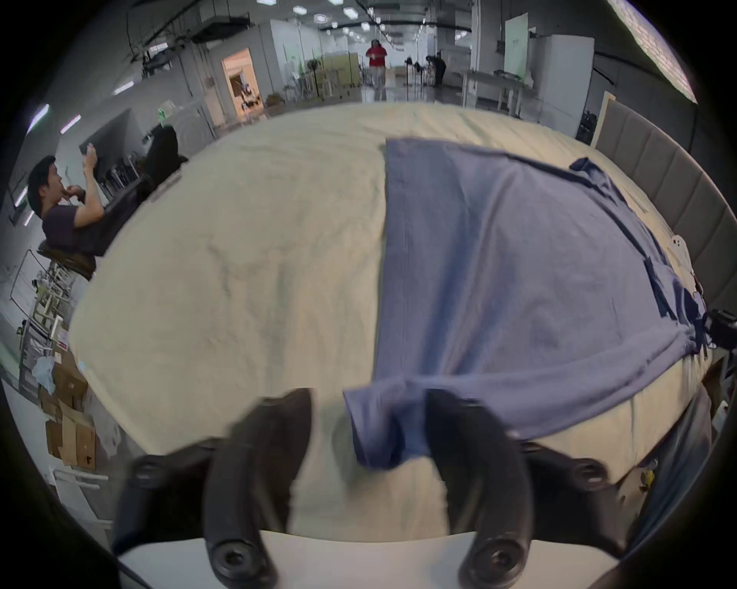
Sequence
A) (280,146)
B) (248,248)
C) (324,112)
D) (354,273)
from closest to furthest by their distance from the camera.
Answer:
(354,273)
(248,248)
(280,146)
(324,112)

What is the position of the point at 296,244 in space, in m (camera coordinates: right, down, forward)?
(-0.076, -0.054, 0.217)

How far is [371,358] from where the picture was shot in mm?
151

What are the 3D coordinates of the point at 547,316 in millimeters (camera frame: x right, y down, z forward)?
(154, 18, 147)

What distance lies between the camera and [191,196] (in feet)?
1.161

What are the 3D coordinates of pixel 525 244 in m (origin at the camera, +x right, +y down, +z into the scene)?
(0.179, -0.059, 0.205)

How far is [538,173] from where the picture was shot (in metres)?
0.287

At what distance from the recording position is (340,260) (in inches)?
7.87

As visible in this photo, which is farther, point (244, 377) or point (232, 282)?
point (232, 282)

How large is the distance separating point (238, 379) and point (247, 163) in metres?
0.466

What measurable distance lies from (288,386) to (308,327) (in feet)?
0.159

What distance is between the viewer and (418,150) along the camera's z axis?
0.313 m

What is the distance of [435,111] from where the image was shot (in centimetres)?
54.0

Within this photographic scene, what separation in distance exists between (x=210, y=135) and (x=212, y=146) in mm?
1725

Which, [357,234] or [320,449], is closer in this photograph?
[320,449]

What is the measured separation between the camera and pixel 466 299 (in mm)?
173

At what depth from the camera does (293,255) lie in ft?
0.687

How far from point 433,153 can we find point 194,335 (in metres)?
0.414

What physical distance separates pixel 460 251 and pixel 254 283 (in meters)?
0.201

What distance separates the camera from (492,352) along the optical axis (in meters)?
0.151

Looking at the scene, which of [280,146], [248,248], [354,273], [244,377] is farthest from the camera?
[280,146]

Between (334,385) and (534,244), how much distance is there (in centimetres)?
25.8

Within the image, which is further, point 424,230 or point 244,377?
point 424,230
